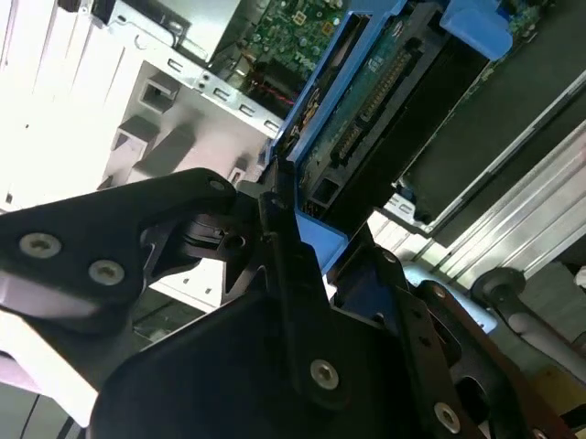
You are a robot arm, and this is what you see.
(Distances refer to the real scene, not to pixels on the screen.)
d(point (205, 65), point (519, 140)): 0.253 m.
point (19, 126) camera depth: 0.468 m.
more distant of point (414, 176) / point (462, 285): Point (462, 285).
